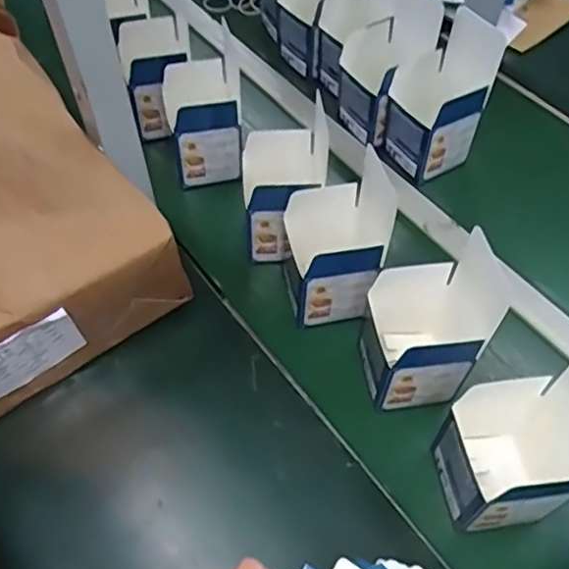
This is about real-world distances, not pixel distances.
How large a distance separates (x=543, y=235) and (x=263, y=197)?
34.8 cm

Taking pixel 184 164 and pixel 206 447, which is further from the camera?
pixel 184 164

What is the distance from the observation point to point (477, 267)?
0.566 m

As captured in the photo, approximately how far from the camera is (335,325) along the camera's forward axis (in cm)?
64.5

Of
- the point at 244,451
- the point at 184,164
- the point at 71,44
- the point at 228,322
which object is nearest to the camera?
the point at 71,44

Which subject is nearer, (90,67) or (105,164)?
(90,67)

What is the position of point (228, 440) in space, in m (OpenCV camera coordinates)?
(-0.054, 0.151, 0.584)

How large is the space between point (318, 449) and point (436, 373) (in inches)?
5.15

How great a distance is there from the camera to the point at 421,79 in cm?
74.3

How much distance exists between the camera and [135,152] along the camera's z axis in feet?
2.087

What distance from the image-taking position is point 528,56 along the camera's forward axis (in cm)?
87.8

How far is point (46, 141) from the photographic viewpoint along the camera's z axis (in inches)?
25.17

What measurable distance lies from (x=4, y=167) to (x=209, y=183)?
0.237 meters

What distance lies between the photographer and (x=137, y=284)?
0.582 metres

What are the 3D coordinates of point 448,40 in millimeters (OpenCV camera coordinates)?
(190, -282, 703)

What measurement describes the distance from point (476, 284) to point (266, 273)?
239mm

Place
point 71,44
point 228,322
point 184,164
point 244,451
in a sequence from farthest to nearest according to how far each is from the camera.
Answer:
point 184,164 > point 228,322 > point 244,451 > point 71,44

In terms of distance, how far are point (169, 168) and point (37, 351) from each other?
1.073ft

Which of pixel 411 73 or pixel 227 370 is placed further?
pixel 411 73

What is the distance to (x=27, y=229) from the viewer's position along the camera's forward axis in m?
0.613

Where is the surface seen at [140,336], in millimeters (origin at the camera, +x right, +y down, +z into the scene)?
(-152, 55, 641)

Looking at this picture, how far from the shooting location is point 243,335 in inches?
25.04

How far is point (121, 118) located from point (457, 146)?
0.398 m
